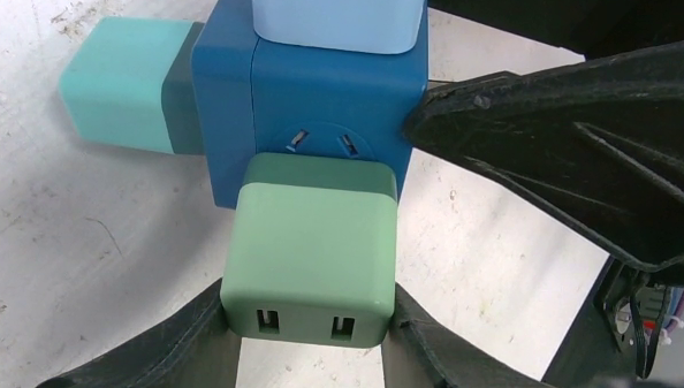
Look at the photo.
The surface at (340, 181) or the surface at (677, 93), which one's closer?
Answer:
surface at (677, 93)
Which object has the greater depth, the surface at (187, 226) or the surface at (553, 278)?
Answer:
surface at (553, 278)
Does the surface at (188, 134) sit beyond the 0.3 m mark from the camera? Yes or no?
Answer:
No
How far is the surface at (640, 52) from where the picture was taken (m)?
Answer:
0.110
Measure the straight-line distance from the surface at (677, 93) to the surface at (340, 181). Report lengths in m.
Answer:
0.074
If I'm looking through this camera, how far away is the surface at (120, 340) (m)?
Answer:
0.181
